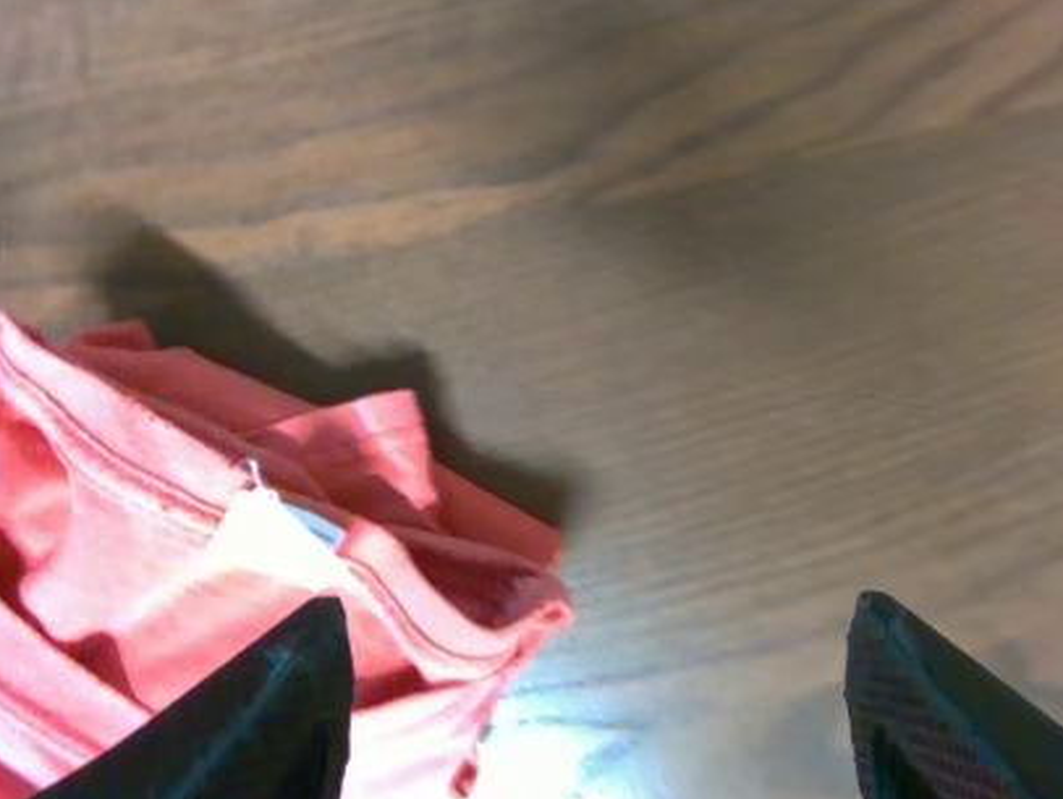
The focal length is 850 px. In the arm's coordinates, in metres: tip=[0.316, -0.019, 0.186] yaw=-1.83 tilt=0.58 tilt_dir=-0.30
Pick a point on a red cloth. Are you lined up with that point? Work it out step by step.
Red cloth: pixel (69, 609)
Spot straight below the gripper: (582, 541)
Gap right in the picture ~ -0.138 m
Gap up in the picture ~ -0.014 m
Picture right, in the arm's axes = (cos(yaw), sin(yaw)) = (cos(-1.83), sin(-1.83)) = (-0.256, -0.967)
Picture up, in the arm's axes = (-sin(yaw), cos(yaw)) = (0.967, -0.256)
Move = gap right * picture right + gap up * picture up = -0.138 * (-0.256, -0.967) + (-0.014) * (0.967, -0.256) = (0.022, 0.137) m
Target = tip + move = (0.316, -0.019) + (0.022, 0.137) = (0.338, 0.118) m
Distance to move = sqrt(0.022**2 + 0.137**2) = 0.139 m
Lined up (within 0.02 m)? 0.139 >= 0.02, so no
